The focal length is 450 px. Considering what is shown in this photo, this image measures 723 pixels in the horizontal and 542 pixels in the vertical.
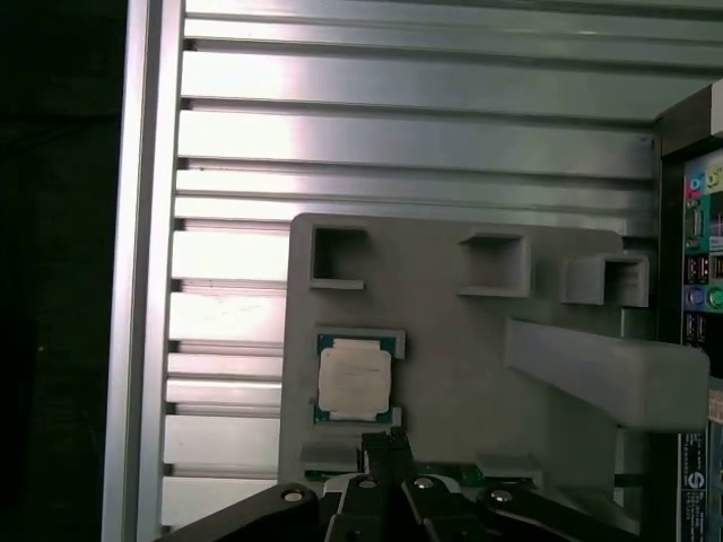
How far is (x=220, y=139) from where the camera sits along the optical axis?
29.4cm

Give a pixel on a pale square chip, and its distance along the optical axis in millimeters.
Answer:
(356,381), 271 millimeters

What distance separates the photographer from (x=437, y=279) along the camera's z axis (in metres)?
0.29

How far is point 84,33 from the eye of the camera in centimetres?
110.6

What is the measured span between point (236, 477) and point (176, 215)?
175mm

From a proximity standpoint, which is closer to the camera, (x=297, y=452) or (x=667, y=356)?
(x=667, y=356)

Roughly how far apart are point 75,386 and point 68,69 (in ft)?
2.60

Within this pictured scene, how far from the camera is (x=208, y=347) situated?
292 mm

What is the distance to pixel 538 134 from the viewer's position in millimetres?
300

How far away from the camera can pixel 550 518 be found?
0.321ft

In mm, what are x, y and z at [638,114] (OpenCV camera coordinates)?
(190, -110, 301)

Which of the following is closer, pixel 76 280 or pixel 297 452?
pixel 297 452

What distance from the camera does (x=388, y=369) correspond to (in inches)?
10.70

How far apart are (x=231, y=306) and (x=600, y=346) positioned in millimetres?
213

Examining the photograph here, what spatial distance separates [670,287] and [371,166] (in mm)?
207

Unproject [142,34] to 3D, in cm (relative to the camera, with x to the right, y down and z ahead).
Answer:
(-14.3, -16.0, 29.4)

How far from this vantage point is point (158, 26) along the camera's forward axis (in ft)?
0.97

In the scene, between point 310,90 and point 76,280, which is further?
point 76,280
